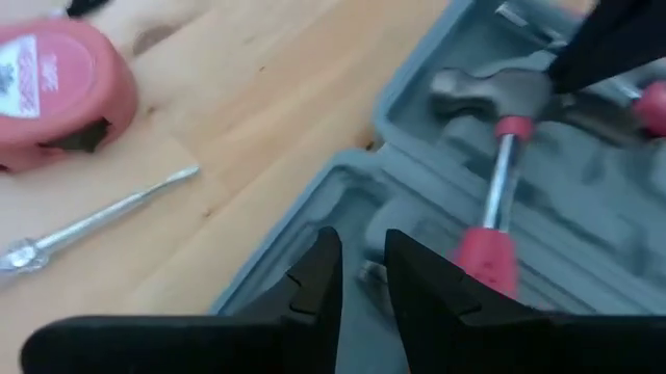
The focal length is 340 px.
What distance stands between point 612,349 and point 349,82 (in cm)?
15.6

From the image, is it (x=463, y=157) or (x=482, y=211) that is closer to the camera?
(x=482, y=211)

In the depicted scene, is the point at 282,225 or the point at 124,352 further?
the point at 282,225

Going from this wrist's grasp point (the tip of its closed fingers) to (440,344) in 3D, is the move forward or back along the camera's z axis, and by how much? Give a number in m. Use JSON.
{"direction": "back", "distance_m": 0.044}

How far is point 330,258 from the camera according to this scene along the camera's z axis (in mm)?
83

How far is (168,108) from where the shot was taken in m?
0.16

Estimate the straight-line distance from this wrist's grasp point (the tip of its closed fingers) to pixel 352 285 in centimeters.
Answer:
2.1

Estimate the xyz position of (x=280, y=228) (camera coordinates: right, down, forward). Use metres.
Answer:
(-0.020, 0.014, 0.123)

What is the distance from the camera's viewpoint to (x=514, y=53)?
16.8 centimetres

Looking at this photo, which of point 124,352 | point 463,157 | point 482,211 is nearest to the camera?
point 124,352

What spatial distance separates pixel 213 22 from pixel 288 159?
89 millimetres

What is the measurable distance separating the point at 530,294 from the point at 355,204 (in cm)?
7.1

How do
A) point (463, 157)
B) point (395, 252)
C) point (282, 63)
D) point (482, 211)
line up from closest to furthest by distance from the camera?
1. point (395, 252)
2. point (482, 211)
3. point (463, 157)
4. point (282, 63)

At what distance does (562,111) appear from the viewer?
13.8 cm

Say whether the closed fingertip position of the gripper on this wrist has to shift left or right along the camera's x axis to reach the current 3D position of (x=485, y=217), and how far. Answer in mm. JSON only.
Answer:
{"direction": "right", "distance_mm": 42}

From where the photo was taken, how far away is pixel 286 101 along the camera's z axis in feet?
0.54

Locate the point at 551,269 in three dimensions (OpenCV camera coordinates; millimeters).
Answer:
(78, 29, 121)

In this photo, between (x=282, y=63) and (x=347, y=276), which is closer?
(x=347, y=276)

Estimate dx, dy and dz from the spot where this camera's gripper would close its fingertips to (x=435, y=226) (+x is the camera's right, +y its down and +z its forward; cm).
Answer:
(2.7, -0.6, 1.4)

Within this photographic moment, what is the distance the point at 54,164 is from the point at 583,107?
0.735ft

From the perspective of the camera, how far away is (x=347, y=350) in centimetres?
11.7

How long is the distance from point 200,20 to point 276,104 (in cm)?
6.5

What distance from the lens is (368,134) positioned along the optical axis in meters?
0.16

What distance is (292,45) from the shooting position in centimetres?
17.6

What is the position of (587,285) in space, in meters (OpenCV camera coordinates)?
(0.090, 0.034, 0.120)

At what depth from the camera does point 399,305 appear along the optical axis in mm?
91

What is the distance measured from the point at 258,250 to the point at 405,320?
5.9 cm
